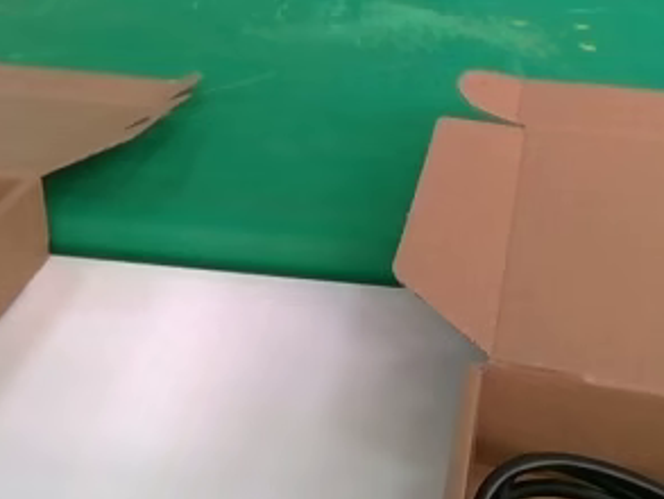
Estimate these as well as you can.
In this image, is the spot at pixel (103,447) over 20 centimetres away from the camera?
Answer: Yes.
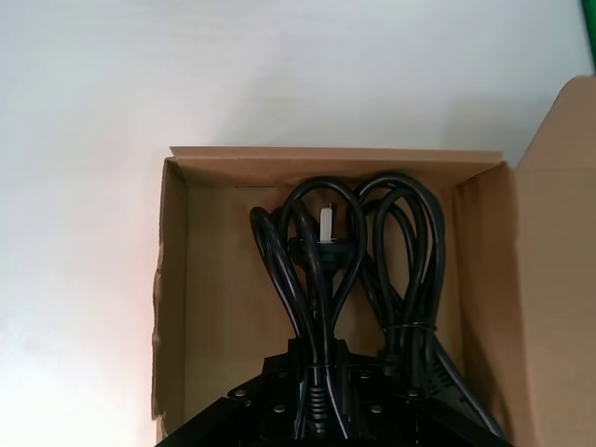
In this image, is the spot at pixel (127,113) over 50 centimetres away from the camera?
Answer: No.
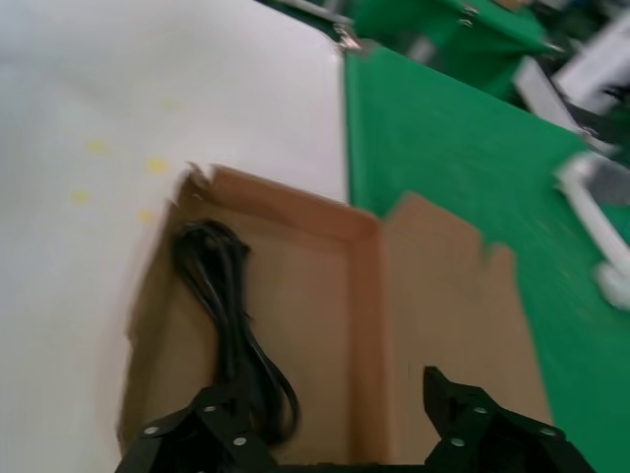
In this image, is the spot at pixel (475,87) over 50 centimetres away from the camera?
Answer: Yes.
